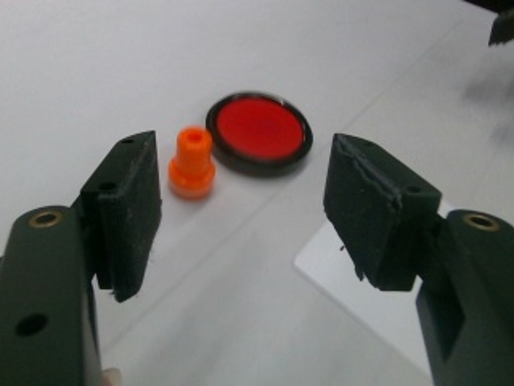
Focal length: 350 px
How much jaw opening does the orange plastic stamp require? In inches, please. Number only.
0.9

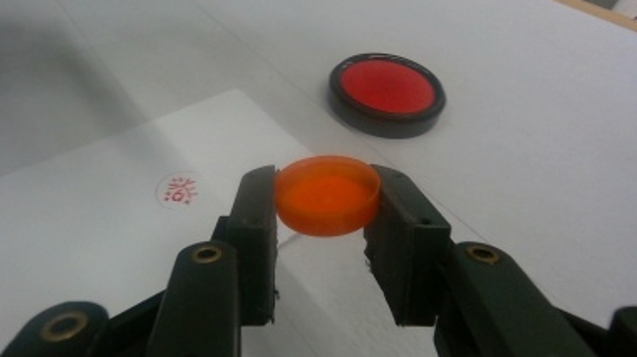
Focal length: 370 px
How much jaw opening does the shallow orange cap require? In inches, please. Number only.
0.9

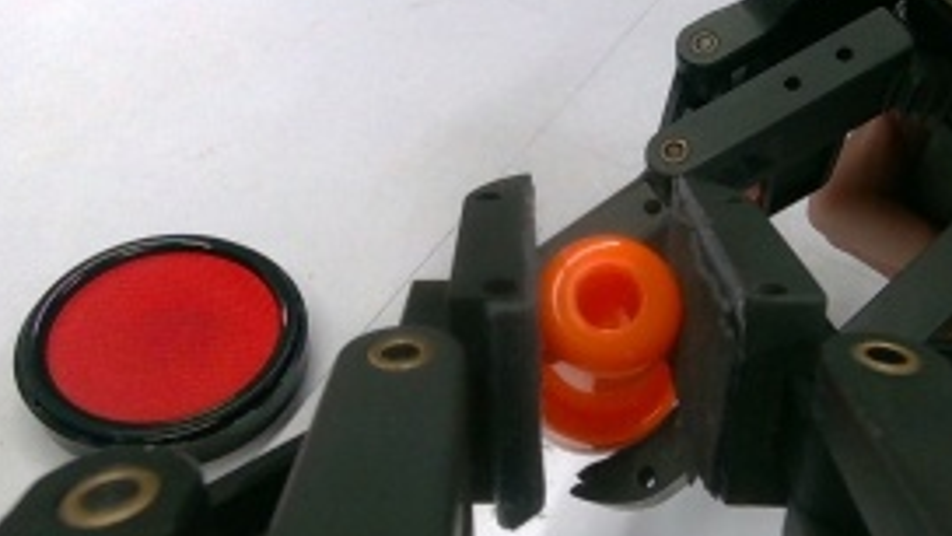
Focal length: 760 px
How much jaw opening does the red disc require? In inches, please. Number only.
2.1

